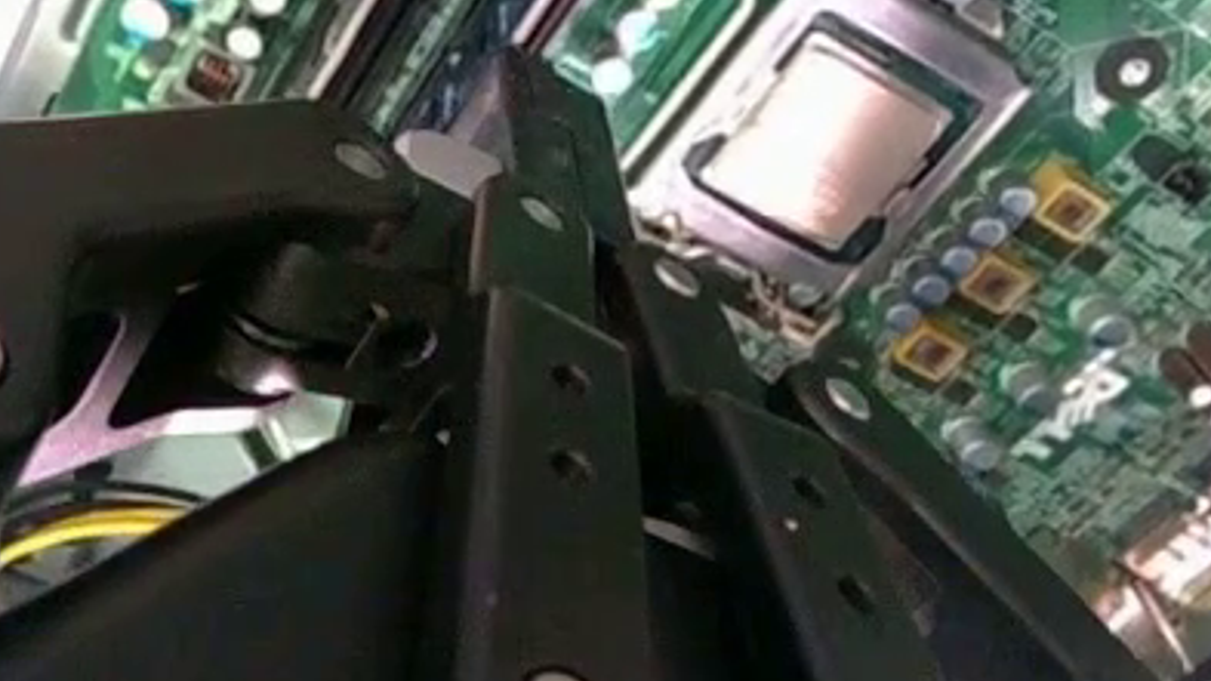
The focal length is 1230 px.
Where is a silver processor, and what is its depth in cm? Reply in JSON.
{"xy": [827, 143], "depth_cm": 20.8}
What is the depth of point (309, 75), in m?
0.195
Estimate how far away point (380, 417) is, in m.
0.113
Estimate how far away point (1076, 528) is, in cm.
26.0
